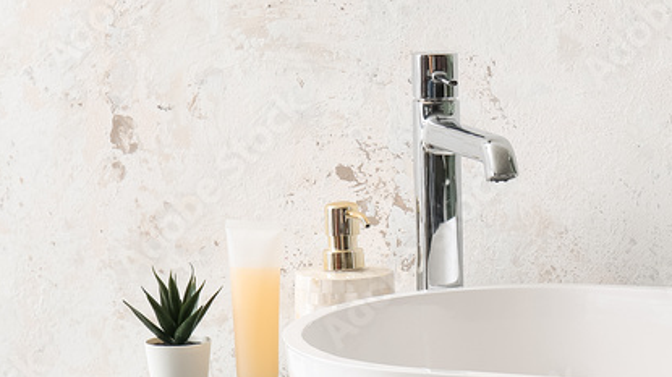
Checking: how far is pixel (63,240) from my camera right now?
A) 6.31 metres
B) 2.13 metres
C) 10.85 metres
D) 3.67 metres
B
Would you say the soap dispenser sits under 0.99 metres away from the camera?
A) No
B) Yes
A
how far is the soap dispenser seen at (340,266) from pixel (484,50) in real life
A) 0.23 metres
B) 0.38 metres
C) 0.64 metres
A
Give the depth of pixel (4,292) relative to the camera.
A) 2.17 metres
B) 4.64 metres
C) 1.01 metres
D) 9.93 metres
A
